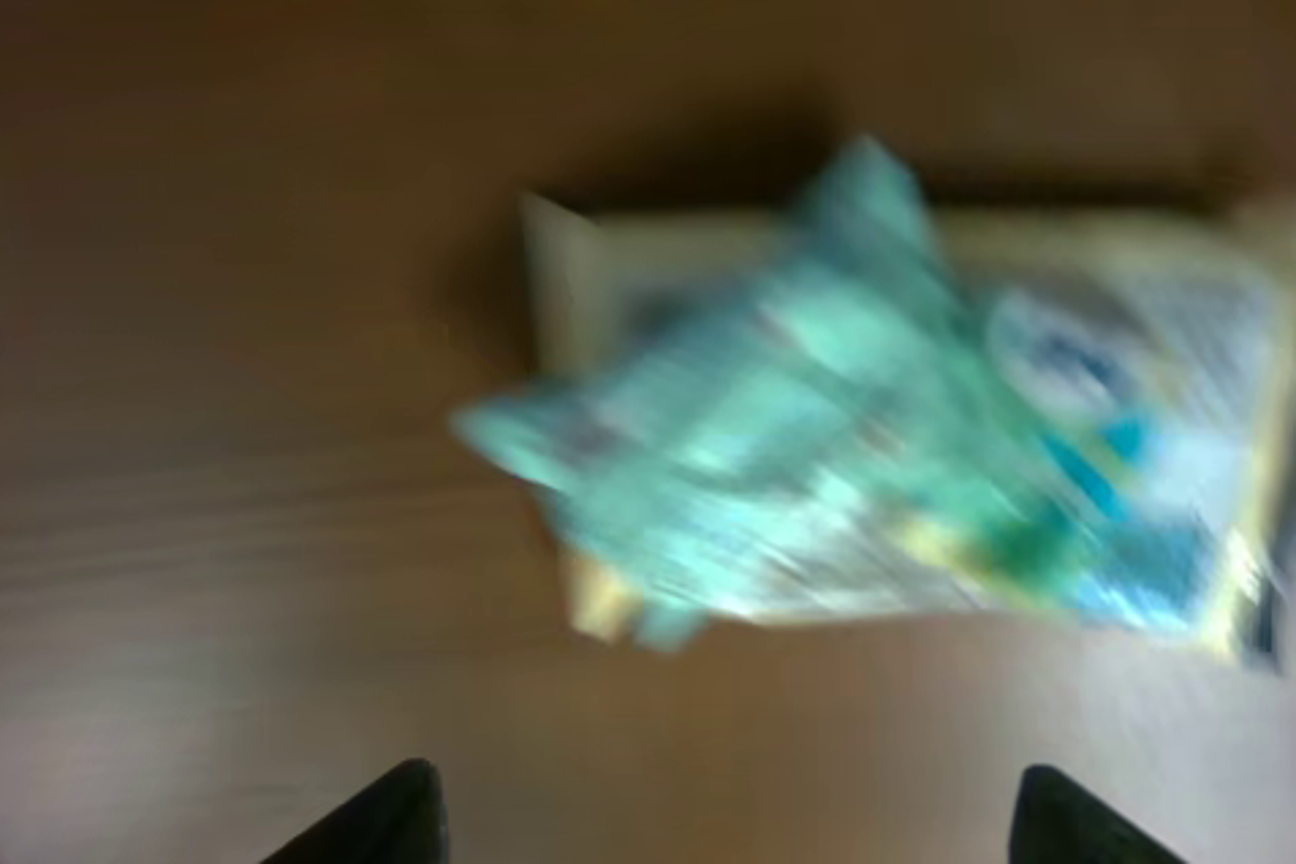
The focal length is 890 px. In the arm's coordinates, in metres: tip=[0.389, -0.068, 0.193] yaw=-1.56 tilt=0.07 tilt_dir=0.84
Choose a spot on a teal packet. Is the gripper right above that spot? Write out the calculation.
Teal packet: pixel (772, 408)
Where the gripper would land: (755, 419)
Offset right in the picture ≈ 0.004 m
Offset up in the picture ≈ 0.003 m
Picture right, in the arm's axes = (cos(yaw), sin(yaw)) = (cos(-1.56), sin(-1.56)) = (0.011, -1.000)
Picture up, in the arm's axes = (-sin(yaw), cos(yaw)) = (1.000, 0.011)
Move = offset right · picture right + offset up · picture up = 0.004 · (0.011, -1.000) + 0.003 · (1.000, 0.011) = (0.003, -0.004) m
Goal = tip + move = (0.389, -0.068) + (0.003, -0.004) = (0.392, -0.072) m
Length of the move = √(0.003² + (-0.004)²) = 0.005 m
Lined up (within 0.02 m)? 0.005 < 0.02, so yes
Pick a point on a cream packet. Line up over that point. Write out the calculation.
Cream packet: pixel (1166, 465)
Where the gripper would land: (755, 419)
Offset right in the picture ≈ 0.117 m
Offset up in the picture ≈ -0.019 m
Picture right, in the arm's axes = (cos(yaw), sin(yaw)) = (cos(-1.56), sin(-1.56)) = (0.011, -1.000)
Picture up, in the arm's axes = (-sin(yaw), cos(yaw)) = (1.000, 0.011)
Move = offset right · picture right + offset up · picture up = 0.117 · (0.011, -1.000) + (-0.019) · (1.000, 0.011) = (-0.018, -0.117) m
Goal = tip + move = (0.389, -0.068) + (-0.018, -0.117) = (0.371, -0.185) m
Length of the move = √((-0.018)² + (-0.117)²) = 0.118 m
Lined up to begin with (within 0.02 m)? 0.118 ≥ 0.02, so no
